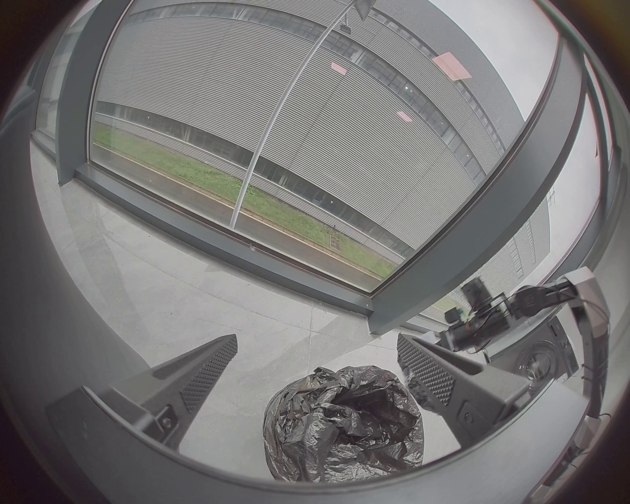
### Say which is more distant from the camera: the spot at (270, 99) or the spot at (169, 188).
spot at (169, 188)

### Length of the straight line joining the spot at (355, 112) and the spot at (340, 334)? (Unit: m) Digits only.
0.641

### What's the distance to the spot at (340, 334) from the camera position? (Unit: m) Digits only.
0.537

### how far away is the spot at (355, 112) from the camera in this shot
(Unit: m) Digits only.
0.320

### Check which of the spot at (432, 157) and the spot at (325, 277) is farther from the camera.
spot at (325, 277)

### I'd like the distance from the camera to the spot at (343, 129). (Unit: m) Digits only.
0.347

